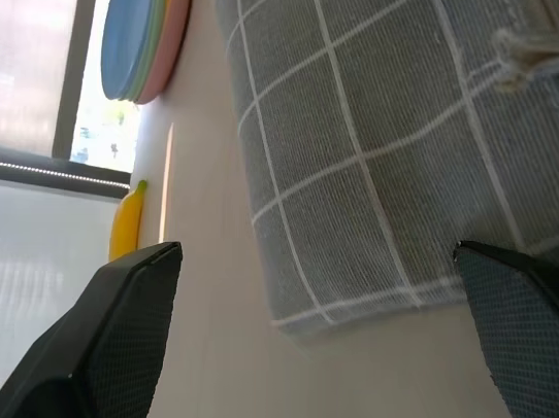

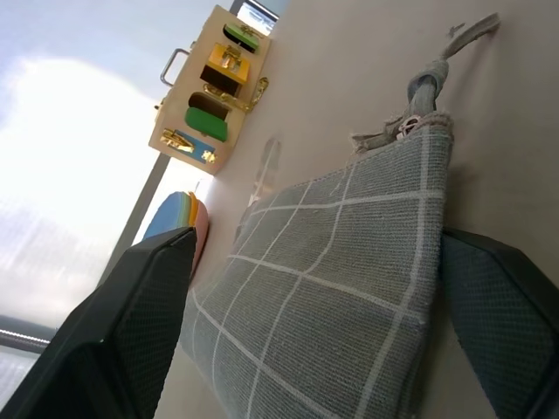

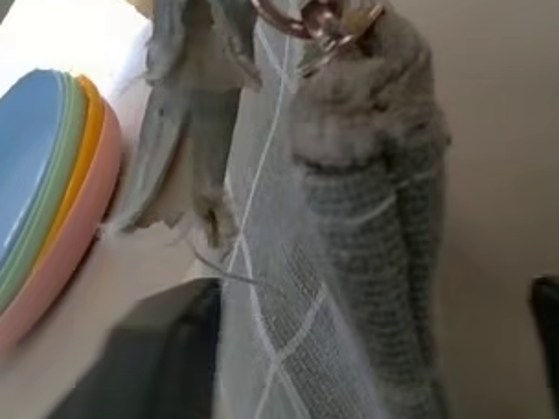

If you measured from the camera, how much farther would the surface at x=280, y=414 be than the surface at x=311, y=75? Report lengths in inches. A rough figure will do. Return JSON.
{"value_in": 2}

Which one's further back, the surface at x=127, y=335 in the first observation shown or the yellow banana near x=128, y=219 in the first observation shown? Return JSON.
{"value": "yellow banana near x=128, y=219 in the first observation shown"}

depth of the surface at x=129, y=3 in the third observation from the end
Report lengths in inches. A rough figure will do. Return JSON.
{"value_in": 20}

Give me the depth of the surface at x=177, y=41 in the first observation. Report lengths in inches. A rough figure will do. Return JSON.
{"value_in": 18}

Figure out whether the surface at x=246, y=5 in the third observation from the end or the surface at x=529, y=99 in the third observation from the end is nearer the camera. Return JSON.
{"value": "surface at x=529, y=99 in the third observation from the end"}

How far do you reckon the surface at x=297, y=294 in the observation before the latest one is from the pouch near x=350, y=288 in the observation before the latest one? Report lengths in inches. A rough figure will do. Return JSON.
{"value_in": 1}

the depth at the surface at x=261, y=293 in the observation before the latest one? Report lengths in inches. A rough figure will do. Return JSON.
{"value_in": 6}

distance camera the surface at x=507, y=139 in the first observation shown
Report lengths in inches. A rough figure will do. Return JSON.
{"value_in": 4}

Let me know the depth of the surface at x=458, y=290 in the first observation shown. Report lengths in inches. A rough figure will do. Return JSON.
{"value_in": 4}

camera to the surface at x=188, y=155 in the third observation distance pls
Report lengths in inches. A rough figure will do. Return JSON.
{"value_in": 4}

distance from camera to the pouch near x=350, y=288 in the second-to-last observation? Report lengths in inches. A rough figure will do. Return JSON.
{"value_in": 4}

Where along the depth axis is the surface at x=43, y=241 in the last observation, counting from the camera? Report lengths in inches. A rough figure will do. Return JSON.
{"value_in": 16}

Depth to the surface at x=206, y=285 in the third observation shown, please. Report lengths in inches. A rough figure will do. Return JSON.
{"value_in": 4}

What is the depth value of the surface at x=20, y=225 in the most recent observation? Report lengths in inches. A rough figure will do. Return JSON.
{"value_in": 16}

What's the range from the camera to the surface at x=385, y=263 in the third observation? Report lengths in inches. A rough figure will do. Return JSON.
{"value_in": 3}

